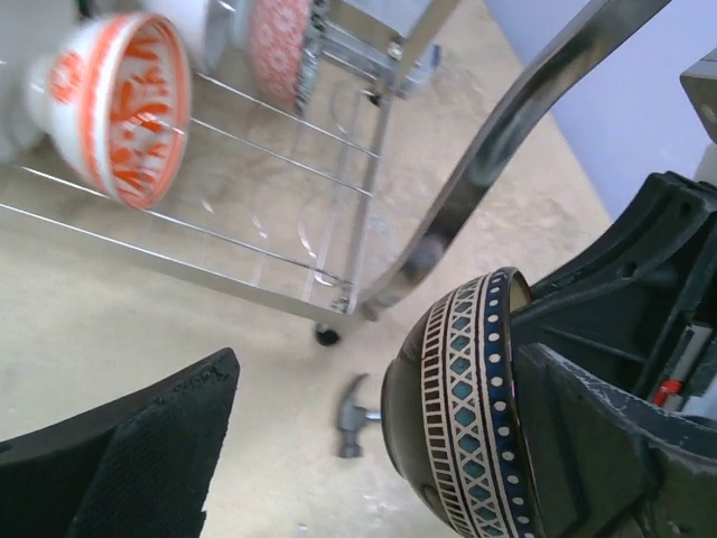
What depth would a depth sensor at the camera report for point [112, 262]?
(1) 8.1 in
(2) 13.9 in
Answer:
(2)
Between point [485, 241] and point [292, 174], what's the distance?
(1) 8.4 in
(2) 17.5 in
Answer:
(1)
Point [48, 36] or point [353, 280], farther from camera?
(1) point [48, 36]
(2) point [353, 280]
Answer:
(2)
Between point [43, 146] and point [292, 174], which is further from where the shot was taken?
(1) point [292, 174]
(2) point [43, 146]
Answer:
(1)
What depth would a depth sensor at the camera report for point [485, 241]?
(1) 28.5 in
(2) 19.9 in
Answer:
(2)
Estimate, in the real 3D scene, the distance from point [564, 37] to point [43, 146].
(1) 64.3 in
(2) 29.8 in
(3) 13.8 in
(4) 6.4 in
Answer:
(3)
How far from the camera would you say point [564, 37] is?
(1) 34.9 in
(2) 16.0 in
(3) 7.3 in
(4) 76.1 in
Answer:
(3)
